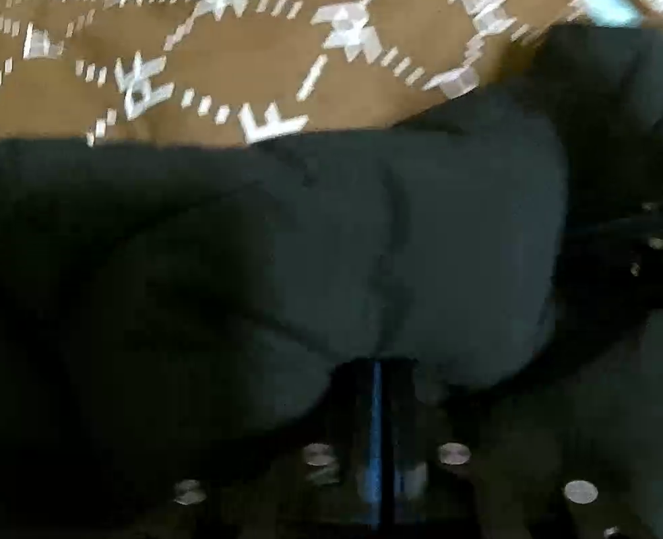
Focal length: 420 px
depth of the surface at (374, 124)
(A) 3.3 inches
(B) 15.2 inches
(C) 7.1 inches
C
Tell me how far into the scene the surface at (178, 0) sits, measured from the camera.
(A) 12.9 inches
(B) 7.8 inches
B
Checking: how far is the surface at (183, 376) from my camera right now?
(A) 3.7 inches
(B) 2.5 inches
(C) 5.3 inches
A
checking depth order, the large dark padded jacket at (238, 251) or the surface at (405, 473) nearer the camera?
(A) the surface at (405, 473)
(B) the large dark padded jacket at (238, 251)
A
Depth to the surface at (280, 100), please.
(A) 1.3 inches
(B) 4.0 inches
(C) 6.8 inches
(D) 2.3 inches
C
